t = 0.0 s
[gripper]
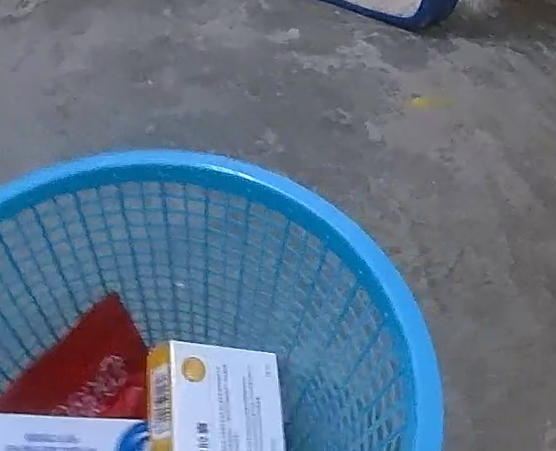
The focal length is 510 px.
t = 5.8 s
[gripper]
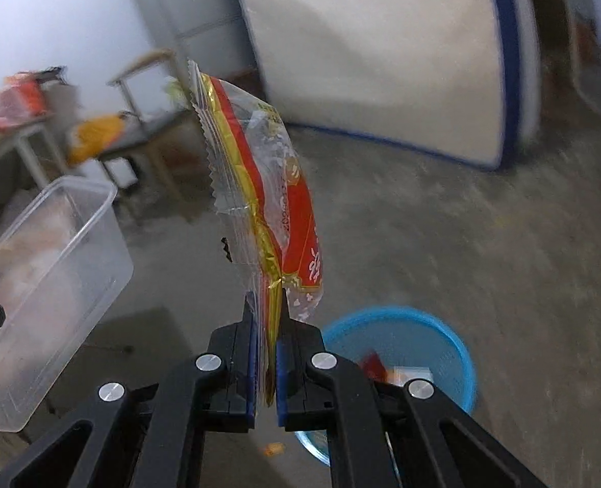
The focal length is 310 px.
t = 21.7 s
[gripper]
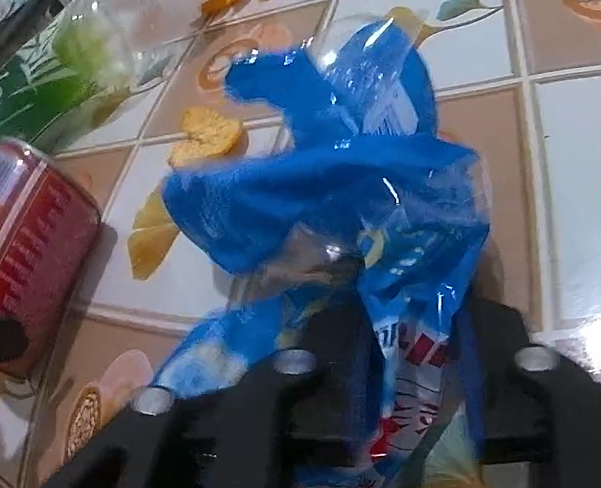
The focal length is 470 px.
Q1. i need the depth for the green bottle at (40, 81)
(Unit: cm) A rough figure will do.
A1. 25 centimeters.

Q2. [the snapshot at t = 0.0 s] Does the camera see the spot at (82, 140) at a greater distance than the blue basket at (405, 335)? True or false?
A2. True.

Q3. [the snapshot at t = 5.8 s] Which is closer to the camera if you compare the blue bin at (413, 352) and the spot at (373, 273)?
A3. The blue bin at (413, 352).

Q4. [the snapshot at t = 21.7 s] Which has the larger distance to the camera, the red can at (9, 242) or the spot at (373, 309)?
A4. The red can at (9, 242).

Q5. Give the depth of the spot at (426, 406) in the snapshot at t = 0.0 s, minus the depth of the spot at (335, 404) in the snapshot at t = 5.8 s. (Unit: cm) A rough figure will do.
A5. 9 centimeters.

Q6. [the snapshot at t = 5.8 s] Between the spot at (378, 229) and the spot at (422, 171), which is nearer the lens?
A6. The spot at (378, 229).

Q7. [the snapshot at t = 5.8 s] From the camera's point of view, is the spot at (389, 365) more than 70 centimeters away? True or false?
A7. False.

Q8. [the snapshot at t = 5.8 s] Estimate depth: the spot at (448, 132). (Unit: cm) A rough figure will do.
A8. 101 centimeters.

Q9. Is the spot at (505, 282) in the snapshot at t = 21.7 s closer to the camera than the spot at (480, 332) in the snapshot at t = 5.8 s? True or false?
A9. True.

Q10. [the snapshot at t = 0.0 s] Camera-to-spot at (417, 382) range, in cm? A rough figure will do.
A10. 16 centimeters.

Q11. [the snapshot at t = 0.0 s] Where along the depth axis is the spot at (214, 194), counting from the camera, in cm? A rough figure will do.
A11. 25 centimeters.

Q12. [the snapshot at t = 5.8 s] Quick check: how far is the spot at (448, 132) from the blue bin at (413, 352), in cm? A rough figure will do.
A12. 88 centimeters.

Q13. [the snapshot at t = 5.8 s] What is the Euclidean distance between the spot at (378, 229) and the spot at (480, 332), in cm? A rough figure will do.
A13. 44 centimeters.

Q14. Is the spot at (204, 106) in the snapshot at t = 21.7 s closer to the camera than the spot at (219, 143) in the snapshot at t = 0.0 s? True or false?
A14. True.

